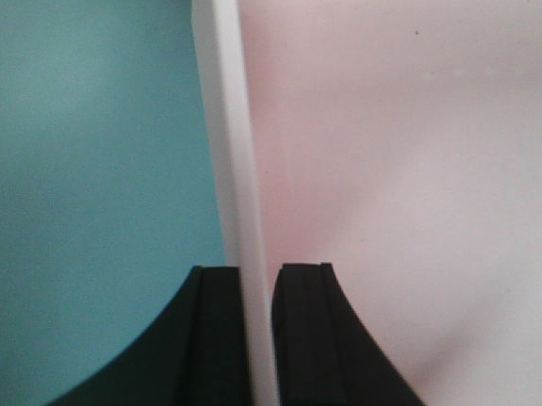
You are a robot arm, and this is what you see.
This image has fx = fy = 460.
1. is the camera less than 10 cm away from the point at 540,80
no
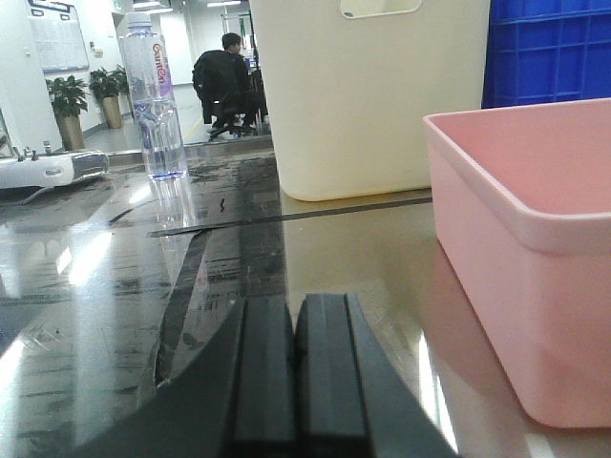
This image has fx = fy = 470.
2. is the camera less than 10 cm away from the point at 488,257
no
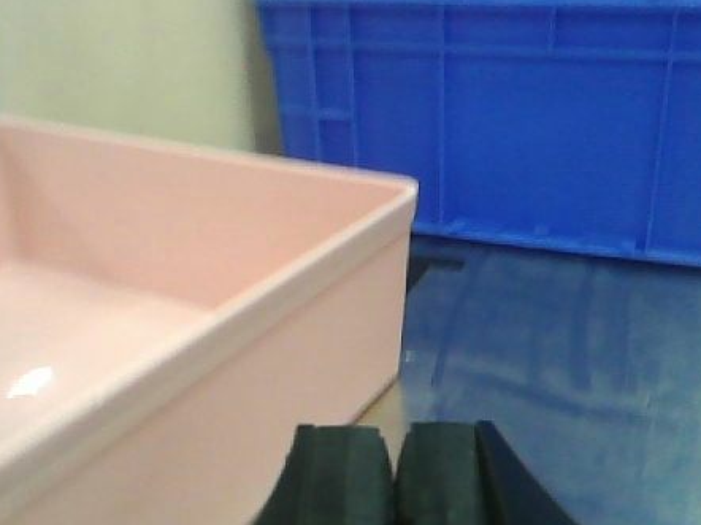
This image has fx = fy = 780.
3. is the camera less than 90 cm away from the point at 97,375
yes
